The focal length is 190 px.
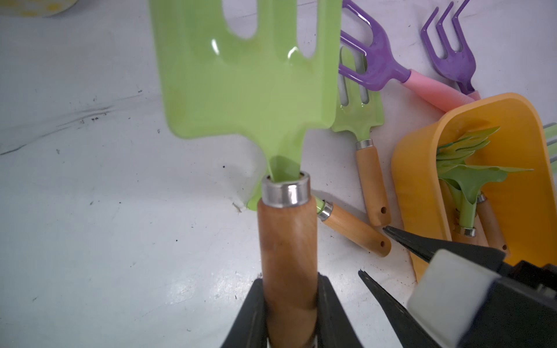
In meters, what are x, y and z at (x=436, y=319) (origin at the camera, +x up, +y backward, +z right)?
(-0.056, -0.079, 0.061)

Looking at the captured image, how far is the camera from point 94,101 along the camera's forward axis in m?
0.158

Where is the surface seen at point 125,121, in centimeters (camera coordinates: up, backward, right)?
(4.2, -16.4, -13.7)

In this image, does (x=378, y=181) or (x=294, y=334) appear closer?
(x=294, y=334)

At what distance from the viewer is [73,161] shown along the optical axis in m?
0.155

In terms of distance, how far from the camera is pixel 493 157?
0.233 metres

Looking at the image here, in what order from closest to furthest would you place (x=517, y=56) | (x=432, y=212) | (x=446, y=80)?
1. (x=432, y=212)
2. (x=446, y=80)
3. (x=517, y=56)

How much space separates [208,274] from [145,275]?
0.170ft

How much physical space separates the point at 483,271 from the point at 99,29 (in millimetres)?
283

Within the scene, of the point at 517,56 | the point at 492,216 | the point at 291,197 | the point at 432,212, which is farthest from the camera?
the point at 517,56

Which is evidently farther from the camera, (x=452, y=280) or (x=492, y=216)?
(x=492, y=216)

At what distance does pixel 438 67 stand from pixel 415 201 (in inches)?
6.77

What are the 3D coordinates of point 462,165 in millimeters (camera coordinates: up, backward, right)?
(9, -220, 198)

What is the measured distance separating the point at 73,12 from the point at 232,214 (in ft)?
0.649

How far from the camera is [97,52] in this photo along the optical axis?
159 millimetres

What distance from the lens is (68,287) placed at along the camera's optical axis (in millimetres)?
155

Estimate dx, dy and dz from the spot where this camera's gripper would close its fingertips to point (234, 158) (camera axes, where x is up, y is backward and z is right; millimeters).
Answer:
(65, -93, -51)

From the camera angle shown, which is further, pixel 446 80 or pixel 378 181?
pixel 446 80

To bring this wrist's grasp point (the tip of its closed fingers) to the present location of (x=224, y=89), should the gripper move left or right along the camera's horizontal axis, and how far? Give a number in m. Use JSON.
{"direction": "left", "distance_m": 0.018}

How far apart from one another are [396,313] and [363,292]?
9.2cm

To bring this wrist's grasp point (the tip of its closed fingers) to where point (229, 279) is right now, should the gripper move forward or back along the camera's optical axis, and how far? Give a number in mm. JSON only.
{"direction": "forward", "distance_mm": 93}

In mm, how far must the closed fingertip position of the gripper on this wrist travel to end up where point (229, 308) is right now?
129

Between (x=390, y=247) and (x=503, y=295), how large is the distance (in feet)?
0.510

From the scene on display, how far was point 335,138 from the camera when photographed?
0.707ft

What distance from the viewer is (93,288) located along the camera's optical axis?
0.524ft

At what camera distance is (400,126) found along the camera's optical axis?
240 millimetres

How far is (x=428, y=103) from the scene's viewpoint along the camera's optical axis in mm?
252
